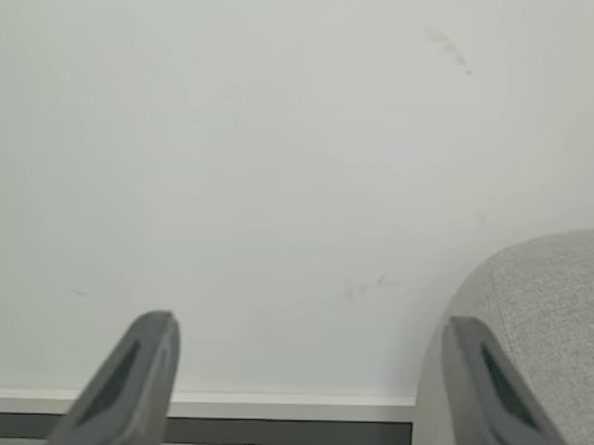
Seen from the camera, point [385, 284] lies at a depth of 648 mm.
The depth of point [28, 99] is 605 mm.
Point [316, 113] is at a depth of 583 mm.
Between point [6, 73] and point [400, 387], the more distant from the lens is point [400, 387].
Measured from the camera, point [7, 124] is 617 mm away.
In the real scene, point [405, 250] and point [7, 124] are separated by 379 mm, point to point.
